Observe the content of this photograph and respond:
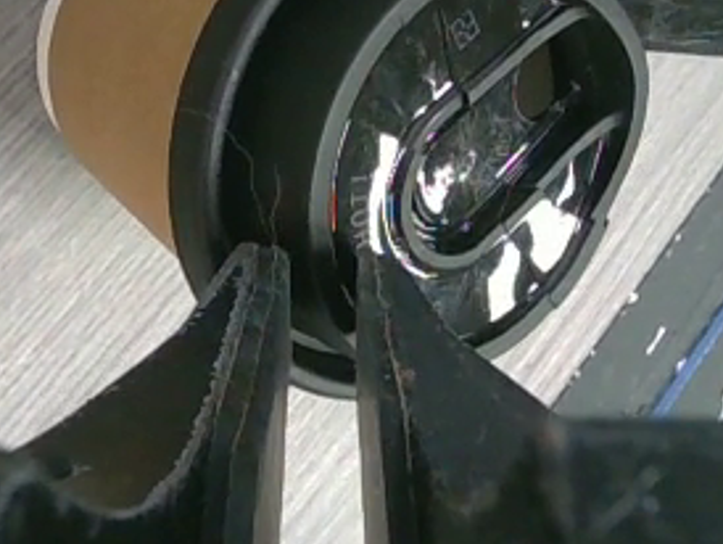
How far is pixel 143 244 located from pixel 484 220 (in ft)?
0.36

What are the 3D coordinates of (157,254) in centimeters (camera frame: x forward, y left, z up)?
(25.4, 5.0, 0.5)

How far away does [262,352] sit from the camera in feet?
0.34

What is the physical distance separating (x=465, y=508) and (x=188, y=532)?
0.01 meters

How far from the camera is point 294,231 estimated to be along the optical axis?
144 mm

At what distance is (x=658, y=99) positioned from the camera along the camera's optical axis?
0.37 metres

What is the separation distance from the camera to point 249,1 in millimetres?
141

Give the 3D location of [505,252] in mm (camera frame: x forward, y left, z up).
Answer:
(173, -24, 4)

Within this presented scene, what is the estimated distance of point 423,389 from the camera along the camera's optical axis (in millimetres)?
93

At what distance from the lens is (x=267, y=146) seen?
5.66 inches

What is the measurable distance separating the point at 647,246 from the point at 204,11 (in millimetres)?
276

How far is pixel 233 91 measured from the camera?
142mm

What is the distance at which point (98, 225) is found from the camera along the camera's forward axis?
241 mm

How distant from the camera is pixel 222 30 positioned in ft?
0.47

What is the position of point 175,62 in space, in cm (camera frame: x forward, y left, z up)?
(15.4, 2.8, 3.2)
